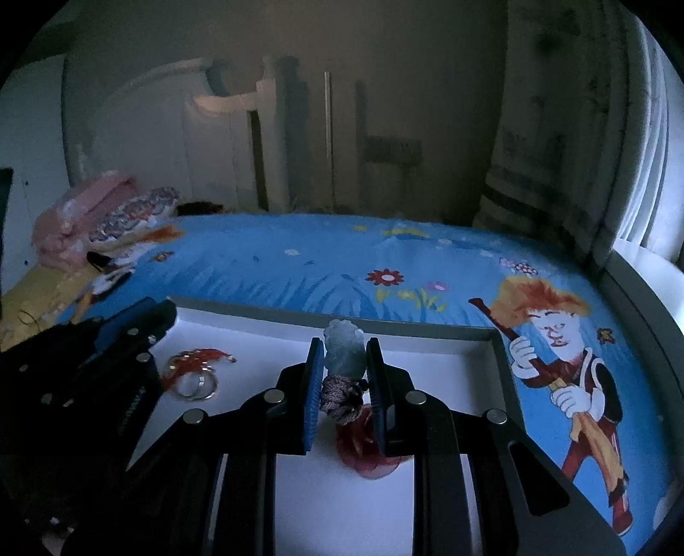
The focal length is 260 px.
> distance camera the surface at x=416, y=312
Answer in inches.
9.6 inches.
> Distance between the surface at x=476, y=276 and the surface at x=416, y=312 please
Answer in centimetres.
10.8 centimetres.
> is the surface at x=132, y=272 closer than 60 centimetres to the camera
Yep.
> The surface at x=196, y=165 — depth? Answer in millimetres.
851 millimetres.
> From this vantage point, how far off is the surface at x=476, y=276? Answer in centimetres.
29.1 centimetres.
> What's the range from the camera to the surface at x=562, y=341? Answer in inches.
7.8 inches.
